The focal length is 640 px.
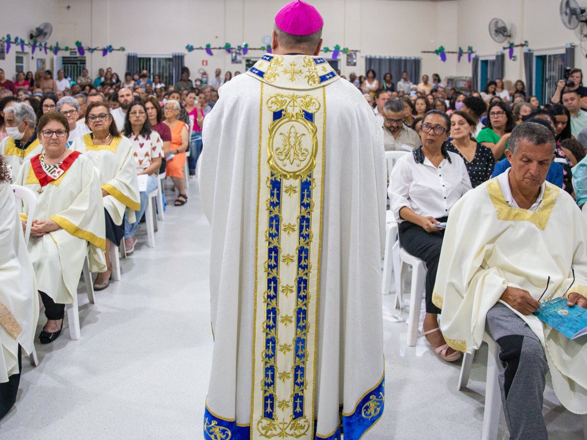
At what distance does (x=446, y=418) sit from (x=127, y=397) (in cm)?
137

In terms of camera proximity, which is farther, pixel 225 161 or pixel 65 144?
pixel 65 144

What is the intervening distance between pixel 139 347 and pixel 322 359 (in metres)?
1.59

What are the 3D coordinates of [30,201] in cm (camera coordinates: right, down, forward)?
(-131, -9, 320)

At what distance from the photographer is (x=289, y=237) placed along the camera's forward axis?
6.72 ft

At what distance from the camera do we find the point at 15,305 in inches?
105

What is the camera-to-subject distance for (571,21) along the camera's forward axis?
11.0 metres

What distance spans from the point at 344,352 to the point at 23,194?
77.3 inches

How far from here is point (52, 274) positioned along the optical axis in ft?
10.8

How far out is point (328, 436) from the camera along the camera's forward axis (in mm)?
2083

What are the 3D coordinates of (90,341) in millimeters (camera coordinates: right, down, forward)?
(-1084, 648, 3446)

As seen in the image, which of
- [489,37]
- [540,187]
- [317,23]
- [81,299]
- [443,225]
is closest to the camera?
[317,23]

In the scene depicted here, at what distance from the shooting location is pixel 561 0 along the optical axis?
1146cm

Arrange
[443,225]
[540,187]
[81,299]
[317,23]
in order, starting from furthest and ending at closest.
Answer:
[81,299] > [443,225] > [540,187] > [317,23]

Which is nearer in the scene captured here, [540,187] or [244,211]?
[244,211]

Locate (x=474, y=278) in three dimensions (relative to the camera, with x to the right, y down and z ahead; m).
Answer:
(0.70, 0.23, 2.49)

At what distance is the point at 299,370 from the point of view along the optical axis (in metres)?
2.10

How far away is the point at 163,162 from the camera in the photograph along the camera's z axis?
6.38m

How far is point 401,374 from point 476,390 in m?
0.36

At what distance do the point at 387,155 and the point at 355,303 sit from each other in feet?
8.95

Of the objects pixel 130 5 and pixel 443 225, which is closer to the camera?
pixel 443 225

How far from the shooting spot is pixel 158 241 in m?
5.55

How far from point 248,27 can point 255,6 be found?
23.1 inches
